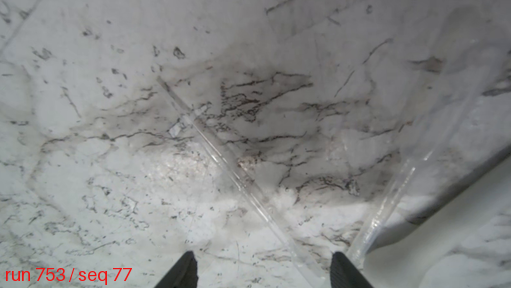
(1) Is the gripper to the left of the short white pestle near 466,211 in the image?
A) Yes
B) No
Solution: A) Yes
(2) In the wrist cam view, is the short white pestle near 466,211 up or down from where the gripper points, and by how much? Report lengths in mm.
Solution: 13 mm up
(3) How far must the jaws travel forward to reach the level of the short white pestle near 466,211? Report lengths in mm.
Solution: 15 mm
